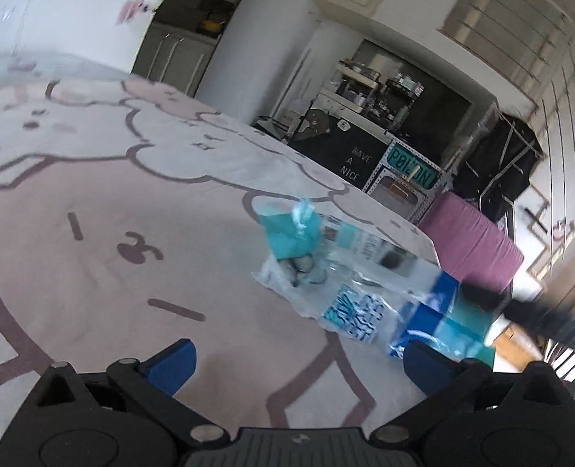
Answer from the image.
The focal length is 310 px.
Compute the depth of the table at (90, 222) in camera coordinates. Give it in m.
0.22
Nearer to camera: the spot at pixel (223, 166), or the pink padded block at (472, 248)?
spot at pixel (223, 166)
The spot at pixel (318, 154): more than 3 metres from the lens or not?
no
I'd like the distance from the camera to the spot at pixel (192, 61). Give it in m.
2.25
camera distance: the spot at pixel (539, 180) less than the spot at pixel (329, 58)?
yes
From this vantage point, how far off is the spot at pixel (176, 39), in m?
2.22
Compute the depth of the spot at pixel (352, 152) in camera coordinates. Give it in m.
2.12
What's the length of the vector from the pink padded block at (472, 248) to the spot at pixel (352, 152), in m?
1.03
